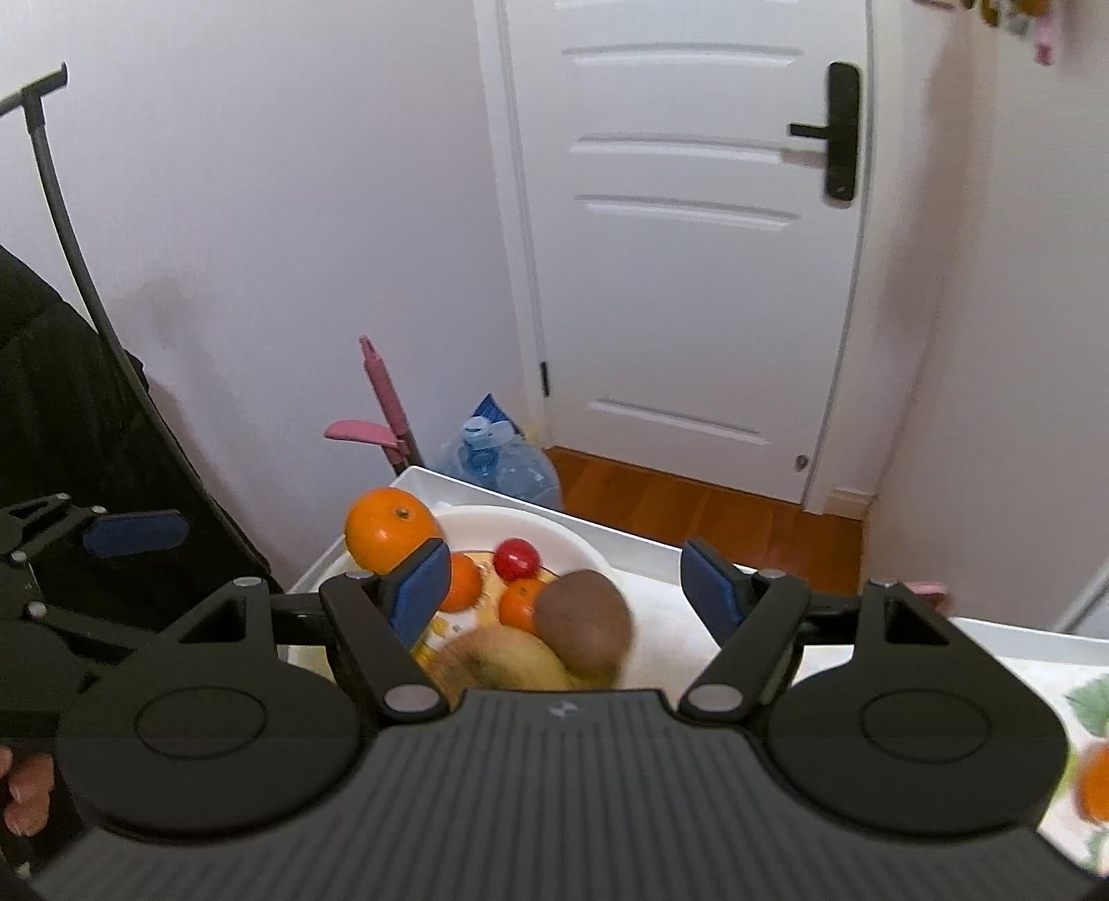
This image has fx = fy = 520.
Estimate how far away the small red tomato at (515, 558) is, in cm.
33.5
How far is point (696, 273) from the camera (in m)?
1.094
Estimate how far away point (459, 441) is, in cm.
103.5
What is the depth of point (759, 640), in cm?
7.0
